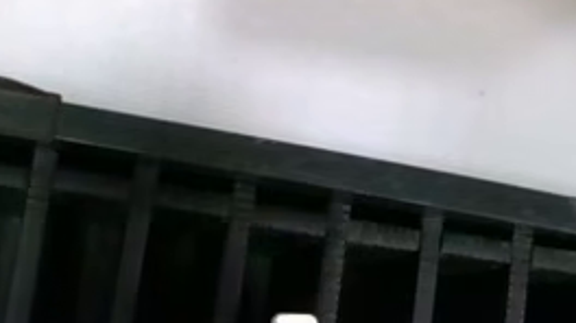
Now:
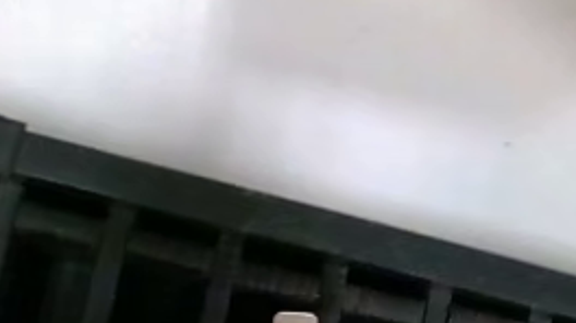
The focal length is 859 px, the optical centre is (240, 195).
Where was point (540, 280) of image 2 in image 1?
[520, 201]
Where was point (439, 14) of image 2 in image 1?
out of view
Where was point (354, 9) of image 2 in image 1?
out of view
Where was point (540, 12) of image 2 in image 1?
out of view
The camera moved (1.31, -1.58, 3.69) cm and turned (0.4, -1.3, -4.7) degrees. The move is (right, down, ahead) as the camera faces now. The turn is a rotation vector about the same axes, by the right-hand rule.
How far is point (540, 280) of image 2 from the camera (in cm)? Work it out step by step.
Same point in image 1: (520, 201)
Lens distortion: small
Without the rotation = (520, 201) rotated by (-0.4, 1.3, 4.7) degrees = (540, 231)
Disparity in y = 231 − 280 = -49 px
Pixels from centre = 231 − 195 = 36 px
Depth = (focal length × move down − pixels from centre × move ahead) ÷ disparity = (859 × (-1.58) − 36 × 3.69) ÷ (-49) = (-1357.22 − 132.84) ÷ (-49) = -1490.06 ÷ (-49) = 30.4 cm
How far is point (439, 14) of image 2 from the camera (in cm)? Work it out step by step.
Same point in image 1: out of view, so can't triangulate
Depth ≈ 44.6 cm
